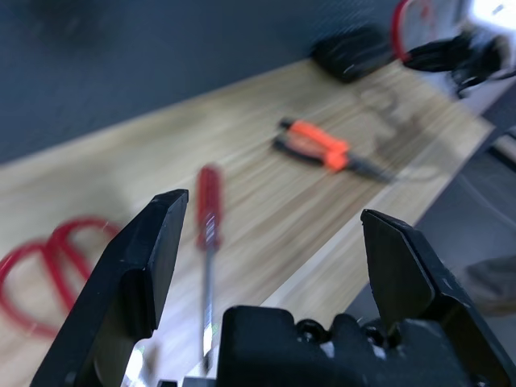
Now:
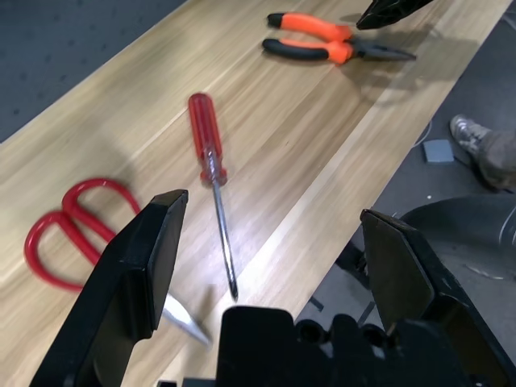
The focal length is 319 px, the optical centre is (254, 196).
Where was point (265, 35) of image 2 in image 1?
[275, 133]
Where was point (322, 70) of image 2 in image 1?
[319, 173]
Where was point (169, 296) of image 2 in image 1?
[137, 356]
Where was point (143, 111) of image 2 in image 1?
[154, 169]
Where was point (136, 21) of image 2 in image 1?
[169, 95]
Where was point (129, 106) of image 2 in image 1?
[142, 161]
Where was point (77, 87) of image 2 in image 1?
[99, 134]
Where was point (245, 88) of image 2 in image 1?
[251, 171]
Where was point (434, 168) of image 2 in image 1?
hidden
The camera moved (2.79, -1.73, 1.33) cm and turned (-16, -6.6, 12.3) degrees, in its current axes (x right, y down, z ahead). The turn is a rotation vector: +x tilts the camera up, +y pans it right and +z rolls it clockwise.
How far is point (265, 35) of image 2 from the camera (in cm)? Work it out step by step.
Match in image 1: (275, 133)
Lens distortion: small
Corrected for the turn = (275, 133) rotated by (16, 6.6, -12.3) degrees = (290, 24)
Parallax in x = 290 - 265 = 25 px
Pixels from centre = 290 - 254 = 36 px
Depth = (focal length * move right - pixels from centre * move ahead) / parallax = (319 * 2.79 - 36 * 1.33) / 25 = (890.01 - 47.88) / 25 = 842.13 / 25 = 33.7 cm
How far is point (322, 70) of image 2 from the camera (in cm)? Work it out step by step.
Match in image 1: (319, 173)
Lens distortion: small
Corrected for the turn = (319, 173) rotated by (16, 6.6, -12.3) degrees = (347, 58)
Parallax in x = 347 - 322 = 25 px
Pixels from centre = 347 - 254 = 93 px
Depth = (focal length * move right - pixels from centre * move ahead) / parallax = (319 * 2.79 - 93 * 1.33) / 25 = (890.01 - 123.69) / 25 = 766.32 / 25 = 30.7 cm
